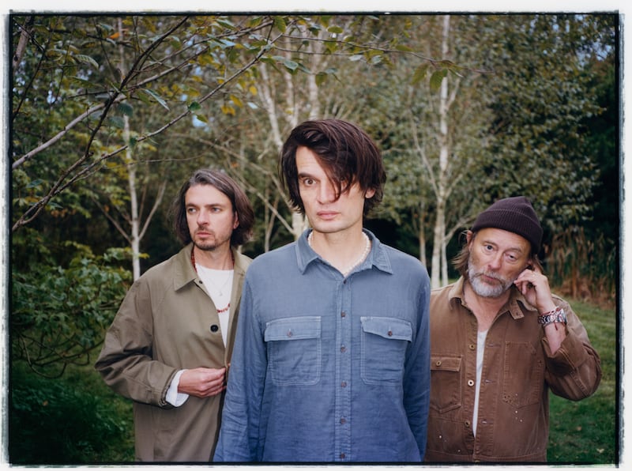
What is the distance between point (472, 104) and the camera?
639cm

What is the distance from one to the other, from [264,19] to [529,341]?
1975 millimetres

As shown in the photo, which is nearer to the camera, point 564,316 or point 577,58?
point 564,316

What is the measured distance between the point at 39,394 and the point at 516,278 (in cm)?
286

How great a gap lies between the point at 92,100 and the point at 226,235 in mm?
1276

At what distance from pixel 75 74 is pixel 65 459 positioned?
215cm

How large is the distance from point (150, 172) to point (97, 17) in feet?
14.0

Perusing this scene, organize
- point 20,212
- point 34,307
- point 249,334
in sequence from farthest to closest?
point 20,212
point 34,307
point 249,334

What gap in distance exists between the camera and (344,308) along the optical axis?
2195 mm

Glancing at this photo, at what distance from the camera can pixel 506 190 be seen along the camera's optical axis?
6102 mm

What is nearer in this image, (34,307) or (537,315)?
(537,315)

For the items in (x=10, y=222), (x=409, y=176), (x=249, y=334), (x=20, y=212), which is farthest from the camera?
(x=409, y=176)

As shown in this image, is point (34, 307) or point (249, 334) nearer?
point (249, 334)

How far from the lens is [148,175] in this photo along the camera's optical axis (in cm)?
706

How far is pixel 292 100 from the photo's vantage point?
666cm

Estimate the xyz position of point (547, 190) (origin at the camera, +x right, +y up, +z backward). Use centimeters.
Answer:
(223, 44, -528)

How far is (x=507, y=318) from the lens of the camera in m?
2.49

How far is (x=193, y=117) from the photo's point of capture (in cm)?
697

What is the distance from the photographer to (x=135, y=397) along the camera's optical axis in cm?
241

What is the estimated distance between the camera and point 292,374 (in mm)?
2162

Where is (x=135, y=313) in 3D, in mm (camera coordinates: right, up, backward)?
(-817, -352, -2477)

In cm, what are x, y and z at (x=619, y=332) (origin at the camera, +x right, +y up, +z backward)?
(146, -47, -263)

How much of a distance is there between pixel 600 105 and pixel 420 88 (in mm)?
3928
